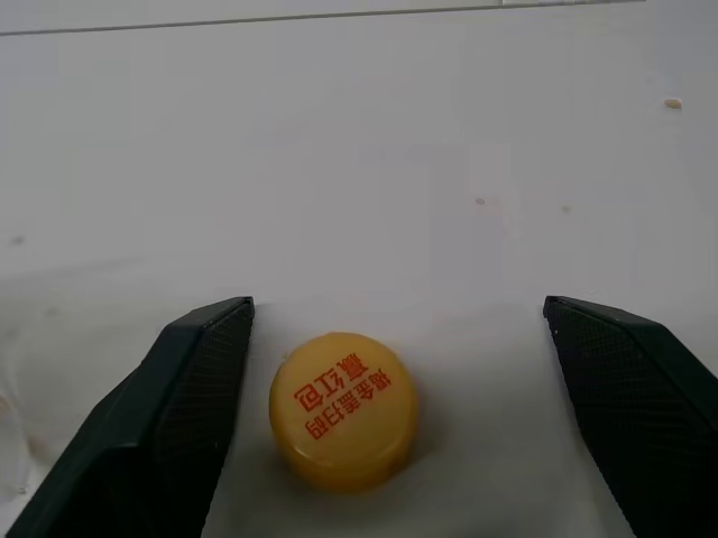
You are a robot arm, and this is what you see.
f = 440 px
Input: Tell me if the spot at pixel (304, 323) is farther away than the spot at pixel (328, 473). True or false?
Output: True.
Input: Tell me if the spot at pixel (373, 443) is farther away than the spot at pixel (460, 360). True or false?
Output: False.
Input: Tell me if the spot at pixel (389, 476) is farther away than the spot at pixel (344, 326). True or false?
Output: False.
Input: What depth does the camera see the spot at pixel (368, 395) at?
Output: ~3.5 inches.
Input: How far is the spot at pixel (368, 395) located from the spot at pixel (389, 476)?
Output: ~0.7 inches.
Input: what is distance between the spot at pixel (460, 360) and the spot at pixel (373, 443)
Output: ~1.3 inches.
